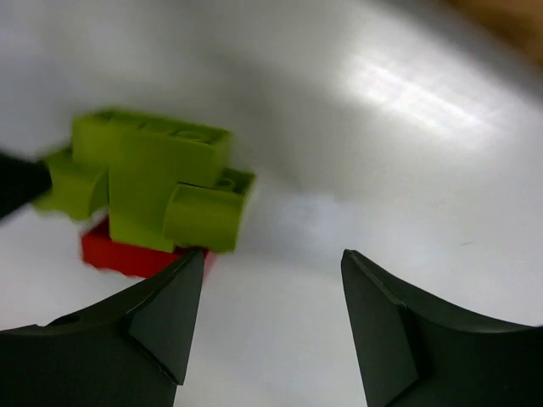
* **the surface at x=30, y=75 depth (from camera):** 16 centimetres
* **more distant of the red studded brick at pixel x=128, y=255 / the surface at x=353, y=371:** the surface at x=353, y=371
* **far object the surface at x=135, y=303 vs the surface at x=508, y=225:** the surface at x=508, y=225
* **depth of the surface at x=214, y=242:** 14 centimetres
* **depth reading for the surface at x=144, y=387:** 8 centimetres
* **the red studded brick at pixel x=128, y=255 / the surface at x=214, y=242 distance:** 5 centimetres
